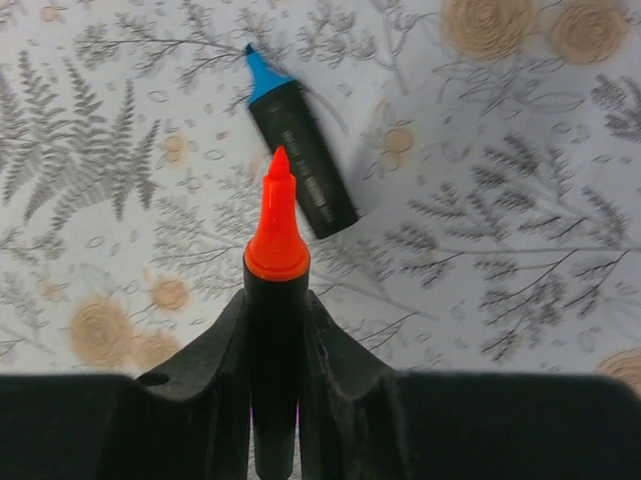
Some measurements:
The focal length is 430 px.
hand lined up w/ the blue cap @ column 268, row 79 to within 3.1 centimetres?
=> Yep.
Depth estimate for the orange highlighter @ column 277, row 250, please. (in centimetres) No need to be exact.
=> 10 centimetres.
distance from camera to the blue cap @ column 268, row 79, in centimetres? No need to be exact.
=> 20 centimetres.
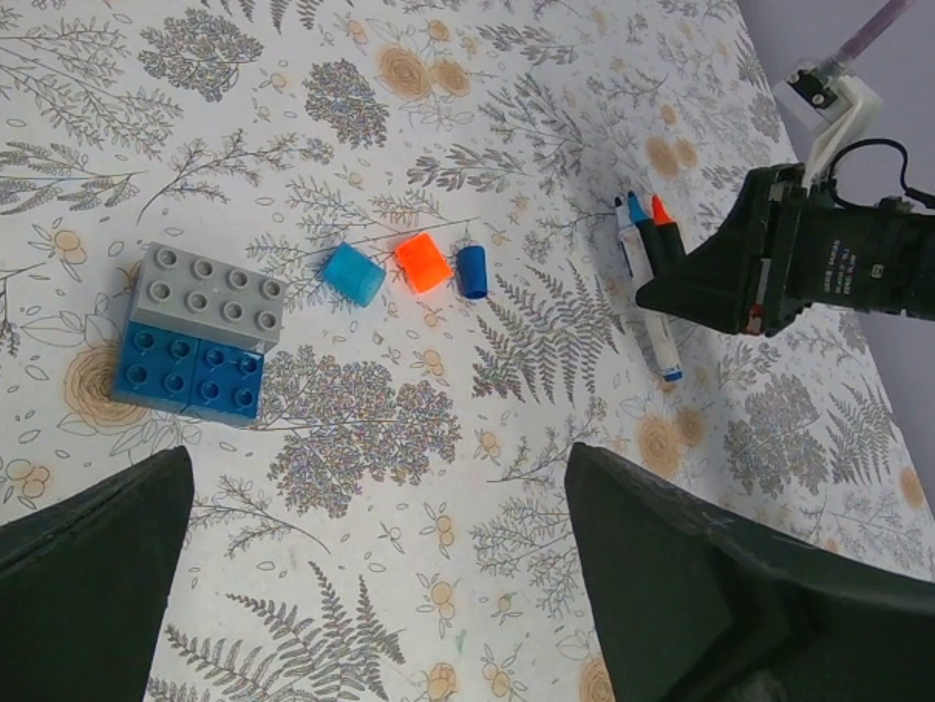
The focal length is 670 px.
Depth estimate for the small blue cap @ column 473, row 254, please. (in centimetres) No need to be exact.
=> 42 centimetres.
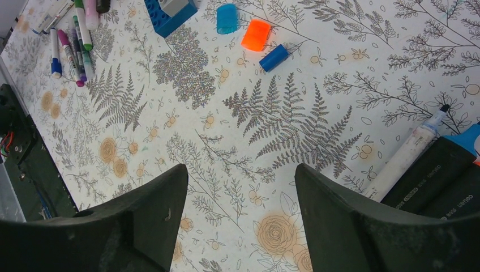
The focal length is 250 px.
Depth estimate for the orange highlighter, please. (in centimetres) No need to be exact.
=> 28 centimetres.
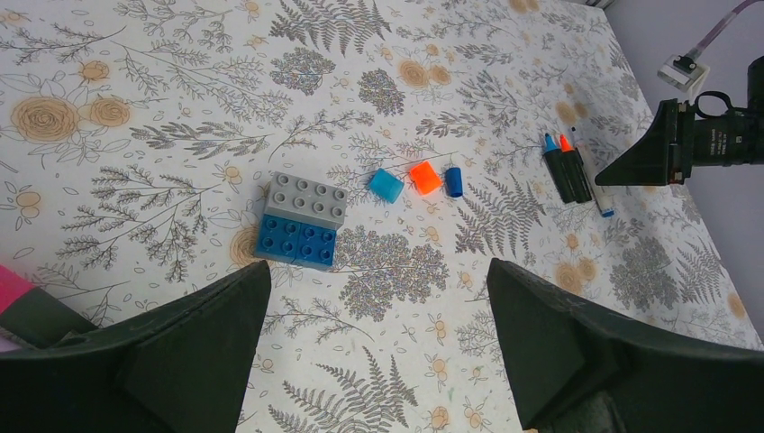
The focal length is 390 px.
Depth estimate for the blue cap @ column 454, row 171, please. (in centimetres) No need to be exact.
=> 43 centimetres.
